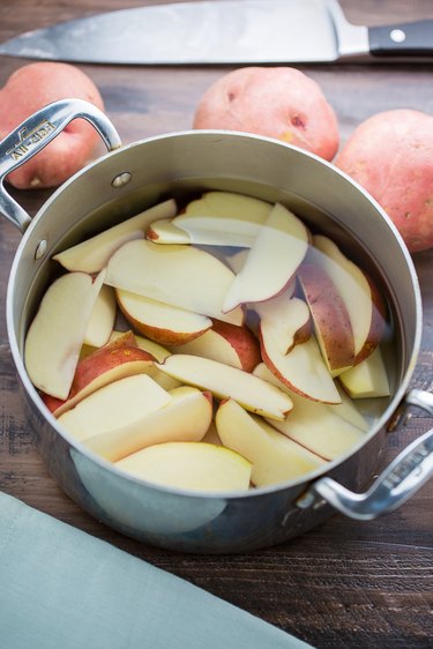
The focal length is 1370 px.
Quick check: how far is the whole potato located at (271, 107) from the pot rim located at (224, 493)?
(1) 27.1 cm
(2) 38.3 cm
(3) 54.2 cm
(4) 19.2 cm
1
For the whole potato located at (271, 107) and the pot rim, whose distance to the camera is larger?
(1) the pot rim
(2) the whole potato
2
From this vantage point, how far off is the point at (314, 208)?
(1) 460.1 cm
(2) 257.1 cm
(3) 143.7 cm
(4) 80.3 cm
4
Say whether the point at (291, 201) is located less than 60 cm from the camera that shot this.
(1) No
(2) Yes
1
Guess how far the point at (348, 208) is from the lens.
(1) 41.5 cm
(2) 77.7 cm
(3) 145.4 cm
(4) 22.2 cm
2
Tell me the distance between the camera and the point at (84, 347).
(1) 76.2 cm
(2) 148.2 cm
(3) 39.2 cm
1
